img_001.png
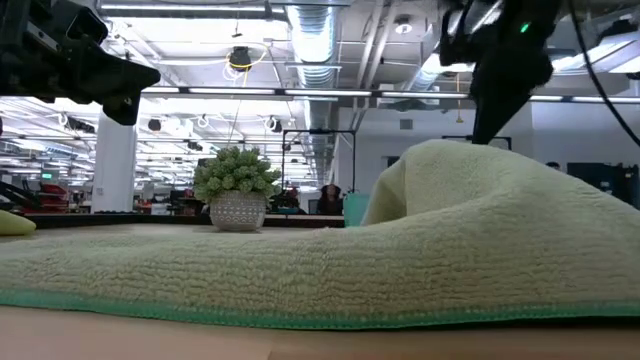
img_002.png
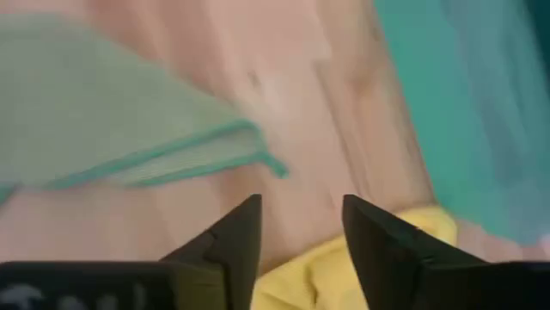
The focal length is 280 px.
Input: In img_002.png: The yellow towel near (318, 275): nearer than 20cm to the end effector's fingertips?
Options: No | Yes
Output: Yes
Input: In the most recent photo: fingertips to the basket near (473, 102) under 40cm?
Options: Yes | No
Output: Yes
